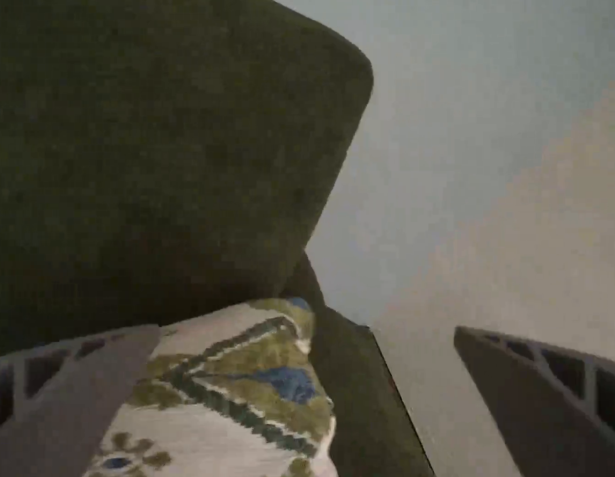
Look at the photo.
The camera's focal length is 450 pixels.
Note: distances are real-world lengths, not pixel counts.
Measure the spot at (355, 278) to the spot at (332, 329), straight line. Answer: 1014mm
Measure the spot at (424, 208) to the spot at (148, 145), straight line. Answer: 1006mm
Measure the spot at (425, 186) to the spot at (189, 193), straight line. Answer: 893mm
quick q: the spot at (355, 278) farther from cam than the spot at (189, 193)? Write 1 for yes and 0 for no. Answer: 1
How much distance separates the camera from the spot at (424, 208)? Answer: 1239mm
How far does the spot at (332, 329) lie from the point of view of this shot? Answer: 414mm
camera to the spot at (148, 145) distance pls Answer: 342mm
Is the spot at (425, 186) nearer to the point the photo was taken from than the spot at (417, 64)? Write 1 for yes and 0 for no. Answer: 0
